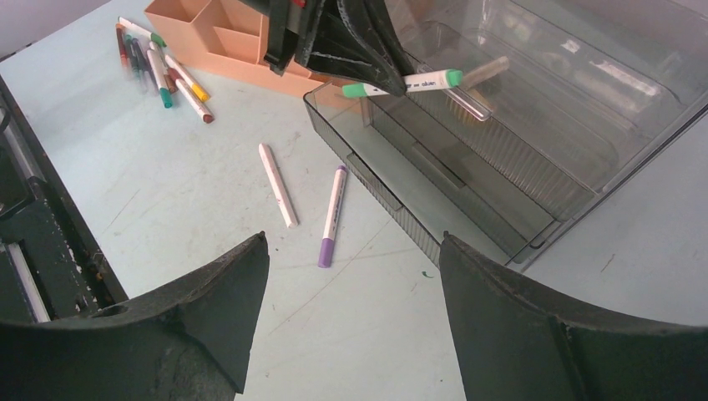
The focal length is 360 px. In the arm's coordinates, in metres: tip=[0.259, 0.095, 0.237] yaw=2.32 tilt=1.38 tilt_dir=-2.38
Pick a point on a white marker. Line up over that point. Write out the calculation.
White marker: pixel (277, 184)
Spot straight below the gripper: (377, 327)
Gap right in the image ≈ -0.113 m
Gap up in the image ≈ 0.163 m
Image right, in the arm's axes = (cos(yaw), sin(yaw)) = (cos(2.32), sin(2.32)) = (-0.681, 0.732)
Image up, in the arm's axes = (-sin(yaw), cos(yaw)) = (-0.732, -0.681)
Move = gap right * image right + gap up * image up = -0.113 * (-0.681, 0.732) + 0.163 * (-0.732, -0.681) = (-0.042, -0.194) m
Target = tip + move = (0.259, 0.095) + (-0.042, -0.194) = (0.217, -0.099) m
Distance to move = sqrt((-0.042)^2 + (-0.194)^2) = 0.198 m
Lined up already (within 0.02 m)? 0.198 >= 0.02, so no
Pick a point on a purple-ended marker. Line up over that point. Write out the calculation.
Purple-ended marker: pixel (331, 216)
Spot straight below the gripper: (377, 327)
Gap right in the image ≈ -0.047 m
Gap up in the image ≈ 0.116 m
Image right, in the arm's axes = (cos(yaw), sin(yaw)) = (cos(2.32), sin(2.32)) = (-0.681, 0.732)
Image up, in the arm's axes = (-sin(yaw), cos(yaw)) = (-0.732, -0.681)
Move = gap right * image right + gap up * image up = -0.047 * (-0.681, 0.732) + 0.116 * (-0.732, -0.681) = (-0.053, -0.113) m
Target = tip + move = (0.259, 0.095) + (-0.053, -0.113) = (0.206, -0.018) m
Distance to move = sqrt((-0.053)^2 + (-0.113)^2) = 0.125 m
Lined up already (within 0.02 m)? 0.125 >= 0.02, so no
